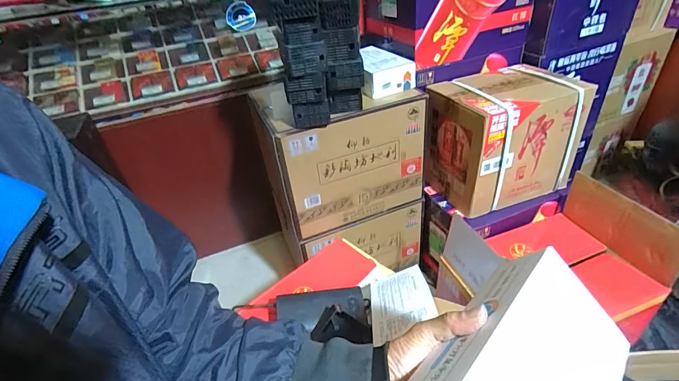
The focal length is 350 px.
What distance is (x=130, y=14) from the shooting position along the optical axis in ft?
3.631

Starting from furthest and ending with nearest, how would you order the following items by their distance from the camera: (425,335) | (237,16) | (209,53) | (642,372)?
(209,53) → (237,16) → (642,372) → (425,335)

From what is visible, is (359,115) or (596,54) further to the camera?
(596,54)

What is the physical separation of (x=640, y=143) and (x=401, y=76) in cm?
107.9

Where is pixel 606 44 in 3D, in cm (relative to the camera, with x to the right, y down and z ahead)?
(77.0, -42.2, 101.0)

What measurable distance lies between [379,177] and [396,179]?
0.051 metres

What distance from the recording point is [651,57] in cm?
117.6

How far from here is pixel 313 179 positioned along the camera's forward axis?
0.845m

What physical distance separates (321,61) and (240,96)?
461 mm

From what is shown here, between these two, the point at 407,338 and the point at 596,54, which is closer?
the point at 407,338

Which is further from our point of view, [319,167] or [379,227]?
[379,227]

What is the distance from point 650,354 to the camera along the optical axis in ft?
2.348

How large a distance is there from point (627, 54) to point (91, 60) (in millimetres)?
1674

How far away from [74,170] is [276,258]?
3.693 ft

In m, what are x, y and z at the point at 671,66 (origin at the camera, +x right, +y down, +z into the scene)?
(1.128, -0.423, 1.193)

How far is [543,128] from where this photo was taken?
814mm

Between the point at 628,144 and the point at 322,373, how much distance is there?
1551 mm

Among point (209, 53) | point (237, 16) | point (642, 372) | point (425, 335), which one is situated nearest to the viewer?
point (425, 335)

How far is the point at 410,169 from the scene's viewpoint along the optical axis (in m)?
0.941

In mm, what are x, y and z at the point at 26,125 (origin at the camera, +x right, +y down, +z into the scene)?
(-189, -39, 211)

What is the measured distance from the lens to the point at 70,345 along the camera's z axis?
0.196 meters

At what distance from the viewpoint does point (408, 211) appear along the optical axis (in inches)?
40.26

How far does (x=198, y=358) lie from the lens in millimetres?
315
